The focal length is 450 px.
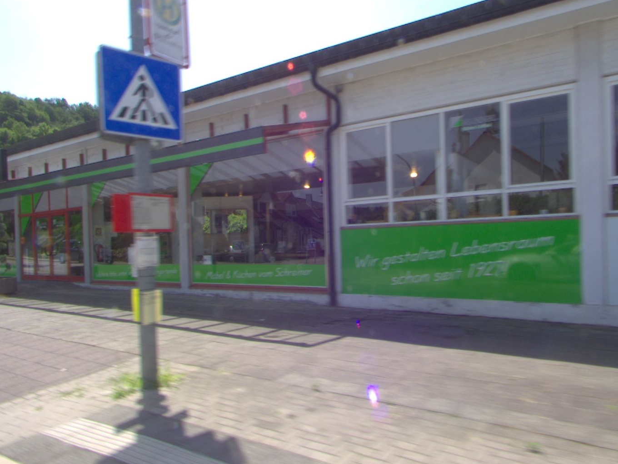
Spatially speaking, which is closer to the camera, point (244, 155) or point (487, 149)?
point (244, 155)

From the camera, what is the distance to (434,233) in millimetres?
7671

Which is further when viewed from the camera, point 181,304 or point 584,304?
point 181,304

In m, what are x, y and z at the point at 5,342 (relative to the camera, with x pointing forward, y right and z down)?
(6.53, -4.28, 1.51)

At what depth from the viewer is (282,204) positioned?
16883mm

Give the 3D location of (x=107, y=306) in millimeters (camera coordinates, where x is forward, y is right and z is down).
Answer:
(9546, -4192, 1512)

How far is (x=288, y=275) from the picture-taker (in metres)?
9.62

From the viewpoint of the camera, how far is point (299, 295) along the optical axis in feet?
30.6

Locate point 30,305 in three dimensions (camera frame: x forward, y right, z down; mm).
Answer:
(10253, -6167, 1562)

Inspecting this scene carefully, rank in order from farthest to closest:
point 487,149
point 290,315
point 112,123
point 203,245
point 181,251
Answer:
point 181,251 > point 203,245 > point 487,149 > point 290,315 > point 112,123

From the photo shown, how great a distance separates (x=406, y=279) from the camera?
7.98 metres

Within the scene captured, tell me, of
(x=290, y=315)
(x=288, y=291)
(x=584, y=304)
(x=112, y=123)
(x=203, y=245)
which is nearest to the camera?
(x=112, y=123)

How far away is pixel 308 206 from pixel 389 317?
1001 centimetres

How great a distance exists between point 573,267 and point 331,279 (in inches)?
165

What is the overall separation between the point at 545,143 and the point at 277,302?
800 cm

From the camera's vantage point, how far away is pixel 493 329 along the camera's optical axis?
20.7ft

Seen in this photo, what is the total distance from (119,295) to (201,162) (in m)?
5.33

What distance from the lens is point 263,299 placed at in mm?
9893

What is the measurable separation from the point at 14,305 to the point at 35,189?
9.86 feet

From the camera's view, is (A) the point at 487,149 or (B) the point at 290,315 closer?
(B) the point at 290,315

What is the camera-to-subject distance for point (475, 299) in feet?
23.7

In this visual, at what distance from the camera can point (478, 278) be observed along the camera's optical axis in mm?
7222

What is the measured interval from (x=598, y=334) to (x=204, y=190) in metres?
10.5
